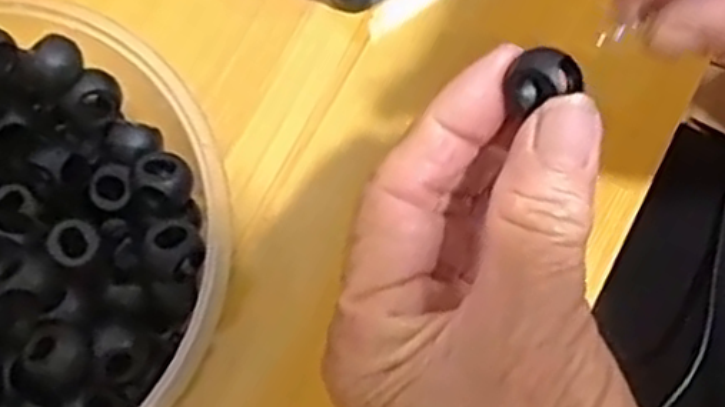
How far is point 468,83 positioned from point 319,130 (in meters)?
0.105

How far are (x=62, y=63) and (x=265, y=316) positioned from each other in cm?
10.4

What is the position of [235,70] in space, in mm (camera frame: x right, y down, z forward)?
(-44, -46, 332)

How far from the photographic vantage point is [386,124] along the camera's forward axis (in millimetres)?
317

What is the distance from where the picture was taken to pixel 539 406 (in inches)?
7.57

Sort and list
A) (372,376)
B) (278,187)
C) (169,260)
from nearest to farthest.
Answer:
1. (372,376)
2. (169,260)
3. (278,187)

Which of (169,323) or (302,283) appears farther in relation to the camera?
(302,283)

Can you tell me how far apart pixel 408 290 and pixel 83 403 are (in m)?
0.103

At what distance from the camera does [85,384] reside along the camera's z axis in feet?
0.880

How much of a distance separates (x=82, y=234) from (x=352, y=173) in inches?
3.50

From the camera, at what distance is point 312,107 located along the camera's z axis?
32.5cm

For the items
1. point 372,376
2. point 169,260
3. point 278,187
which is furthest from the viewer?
point 278,187

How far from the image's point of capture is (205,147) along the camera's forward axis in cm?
26.8

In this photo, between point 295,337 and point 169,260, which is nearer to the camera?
point 169,260

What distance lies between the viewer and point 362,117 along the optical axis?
31.6 centimetres

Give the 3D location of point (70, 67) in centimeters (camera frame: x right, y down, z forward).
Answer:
(-8.4, -4.0, 28.0)

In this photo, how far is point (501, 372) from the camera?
19.7 centimetres

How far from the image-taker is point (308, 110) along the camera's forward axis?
1.069 ft

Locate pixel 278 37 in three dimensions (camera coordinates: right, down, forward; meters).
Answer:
(-0.029, -0.058, 0.330)

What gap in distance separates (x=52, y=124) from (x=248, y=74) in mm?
71

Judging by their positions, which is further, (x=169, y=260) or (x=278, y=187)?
(x=278, y=187)

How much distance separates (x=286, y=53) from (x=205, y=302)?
10.6 cm

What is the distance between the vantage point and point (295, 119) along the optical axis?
0.326m
